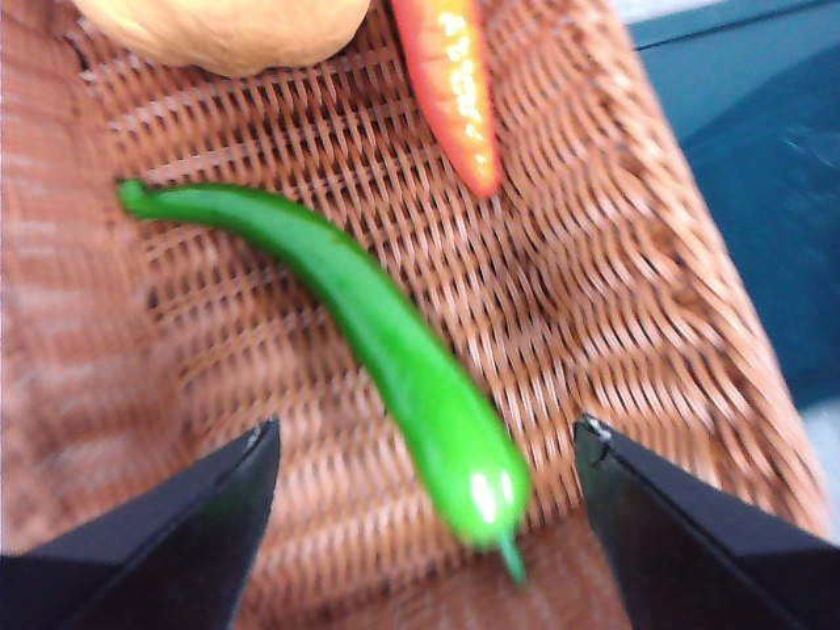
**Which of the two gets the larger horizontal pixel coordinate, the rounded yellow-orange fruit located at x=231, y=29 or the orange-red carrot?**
The orange-red carrot

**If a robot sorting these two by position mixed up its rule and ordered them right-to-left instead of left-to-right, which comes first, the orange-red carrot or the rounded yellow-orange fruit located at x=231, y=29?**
The orange-red carrot

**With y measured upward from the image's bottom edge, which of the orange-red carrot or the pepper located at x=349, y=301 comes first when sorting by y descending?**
The orange-red carrot

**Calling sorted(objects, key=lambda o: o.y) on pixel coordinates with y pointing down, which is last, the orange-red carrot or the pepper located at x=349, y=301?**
The pepper

